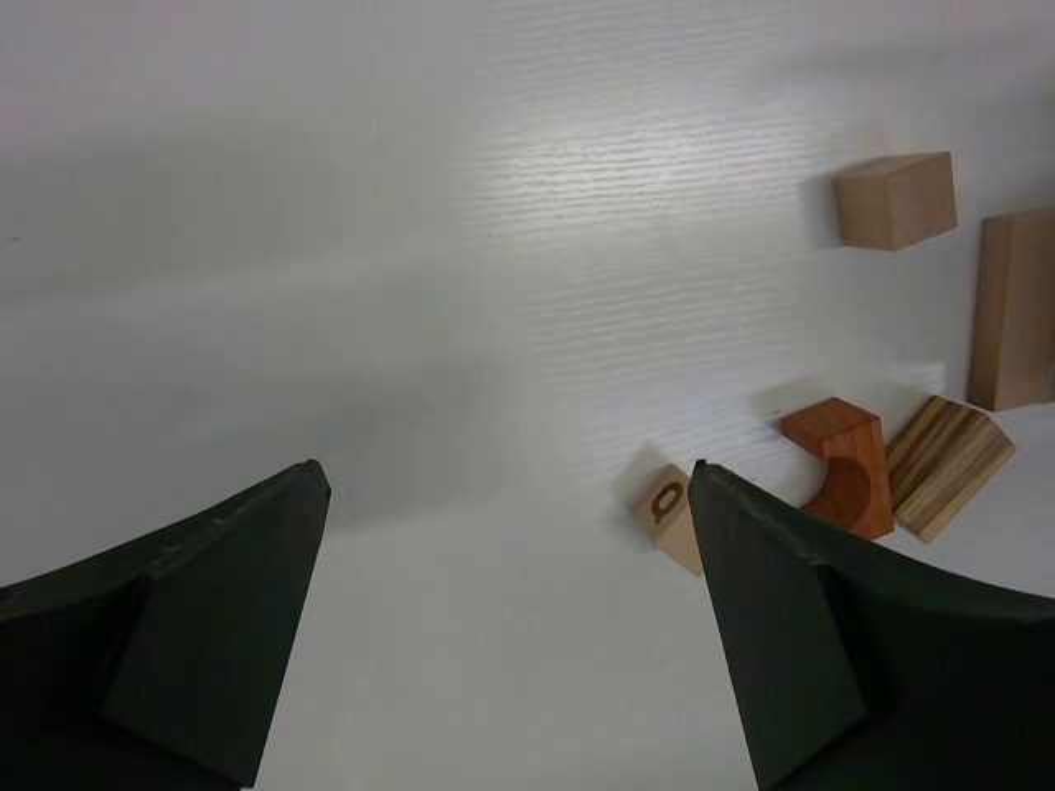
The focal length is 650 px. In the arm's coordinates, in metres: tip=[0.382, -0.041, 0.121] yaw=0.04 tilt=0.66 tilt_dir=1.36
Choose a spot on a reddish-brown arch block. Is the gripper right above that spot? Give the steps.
Reddish-brown arch block: at (833, 429)
Where the gripper would land: (461, 376)
Error right in the image ≈ 0.154 m
Error up in the image ≈ -0.025 m
Image right, in the arm's axes = (cos(yaw), sin(yaw)) = (cos(0.04), sin(0.04)) = (0.999, 0.040)
Image up, in the arm's axes = (-sin(yaw), cos(yaw)) = (-0.040, 0.999)
Move = error right · image right + error up · image up = 0.154 · (0.999, 0.040) + (-0.025) · (-0.040, 0.999) = (0.155, -0.019) m
Goal = tip + move = (0.382, -0.041) + (0.155, -0.019) = (0.537, -0.060) m
Distance to move = √(0.155² + (-0.019)²) = 0.156 m
Lined up (within 0.02 m)? 0.156 ≥ 0.02, so no
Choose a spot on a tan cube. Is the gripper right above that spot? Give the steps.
Tan cube: at (665, 514)
Where the gripper would land: (461, 376)
Error right in the image ≈ 0.082 m
Error up in the image ≈ -0.060 m
Image right, in the arm's axes = (cos(yaw), sin(yaw)) = (cos(0.04), sin(0.04)) = (0.999, 0.040)
Image up, in the arm's axes = (-sin(yaw), cos(yaw)) = (-0.040, 0.999)
Move = error right · image right + error up · image up = 0.082 · (0.999, 0.040) + (-0.060) · (-0.040, 0.999) = (0.084, -0.057) m
Goal = tip + move = (0.382, -0.041) + (0.084, -0.057) = (0.466, -0.098) m
Distance to move = √(0.084² + (-0.057)²) = 0.102 m
Lined up (within 0.02 m)? 0.102 ≥ 0.02, so no
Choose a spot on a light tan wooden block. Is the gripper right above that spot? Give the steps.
Light tan wooden block: at (895, 198)
Where the gripper would land: (461, 376)
Error right in the image ≈ 0.164 m
Error up in the image ≈ 0.069 m
Image right, in the arm's axes = (cos(yaw), sin(yaw)) = (cos(0.04), sin(0.04)) = (0.999, 0.040)
Image up, in the arm's axes = (-sin(yaw), cos(yaw)) = (-0.040, 0.999)
Move = error right · image right + error up · image up = 0.164 · (0.999, 0.040) + 0.069 · (-0.040, 0.999) = (0.161, 0.075) m
Goal = tip + move = (0.382, -0.041) + (0.161, 0.075) = (0.543, 0.034) m
Distance to move = √(0.161² + 0.075²) = 0.178 m
Lined up (within 0.02 m)? 0.178 ≥ 0.02, so no
